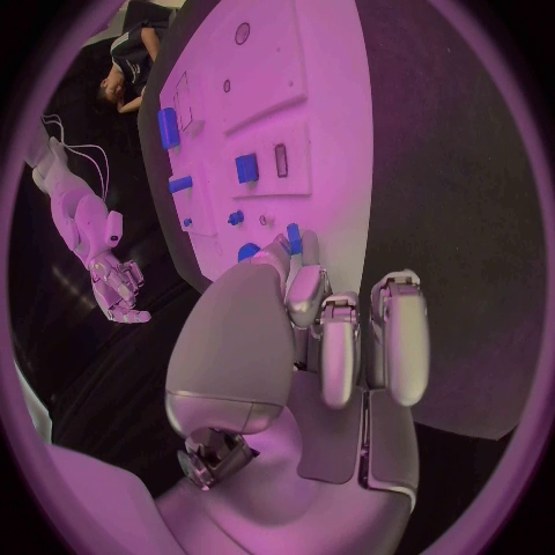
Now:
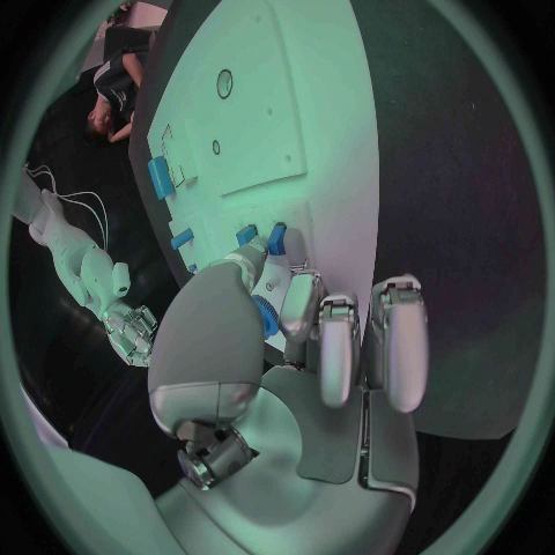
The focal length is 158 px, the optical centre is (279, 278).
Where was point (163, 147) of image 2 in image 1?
[176, 96]
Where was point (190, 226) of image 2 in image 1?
[190, 173]
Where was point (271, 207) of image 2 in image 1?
[272, 131]
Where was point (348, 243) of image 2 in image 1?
[346, 160]
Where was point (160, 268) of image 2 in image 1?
[155, 245]
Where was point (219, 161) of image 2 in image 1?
[228, 98]
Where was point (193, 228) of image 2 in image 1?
[193, 176]
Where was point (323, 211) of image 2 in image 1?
[321, 130]
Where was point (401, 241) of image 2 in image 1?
[398, 155]
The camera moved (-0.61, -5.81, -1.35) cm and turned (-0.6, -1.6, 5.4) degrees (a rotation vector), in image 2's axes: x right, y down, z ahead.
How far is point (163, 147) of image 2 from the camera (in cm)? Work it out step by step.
Match in image 1: (176, 96)
Lens distortion: too large to triangulate
Estimated depth ≈ 17.0 cm
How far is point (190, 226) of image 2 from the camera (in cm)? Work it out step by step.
Match in image 1: (190, 173)
Lens distortion: too large to triangulate
Estimated depth ≈ 24.0 cm
